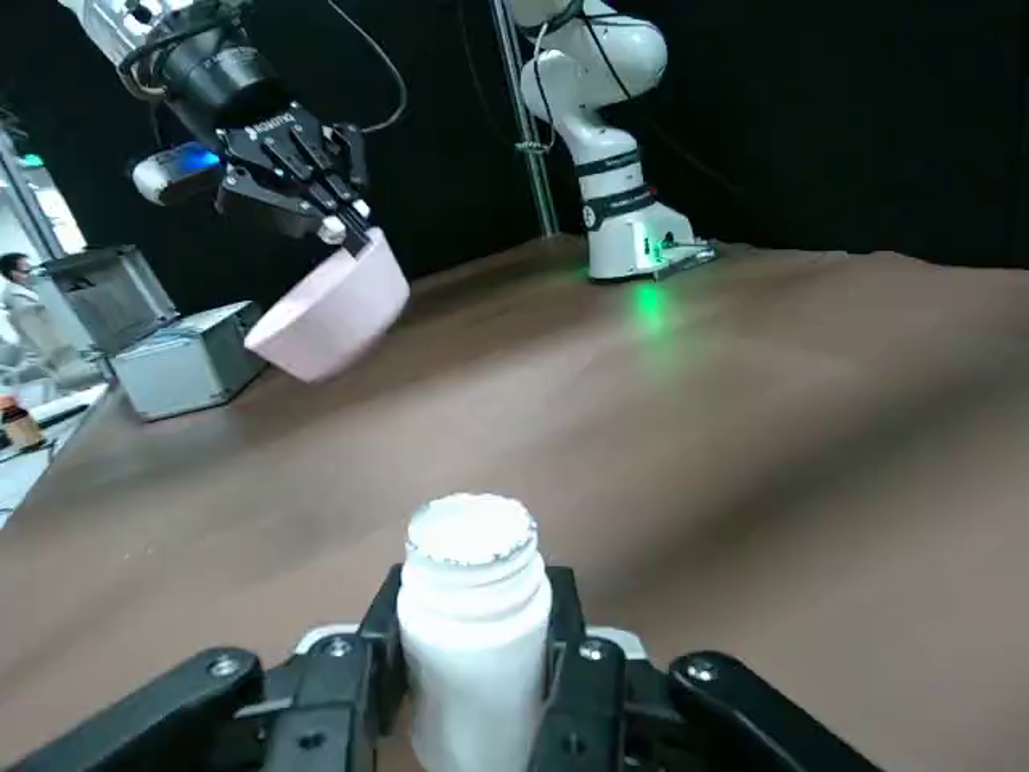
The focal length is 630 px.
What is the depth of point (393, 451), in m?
0.674
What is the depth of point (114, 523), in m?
0.683
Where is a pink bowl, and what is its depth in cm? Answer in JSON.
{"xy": [335, 309], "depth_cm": 36.3}
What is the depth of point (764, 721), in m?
0.089
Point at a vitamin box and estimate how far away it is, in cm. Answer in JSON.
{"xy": [476, 636], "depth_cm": 12.2}
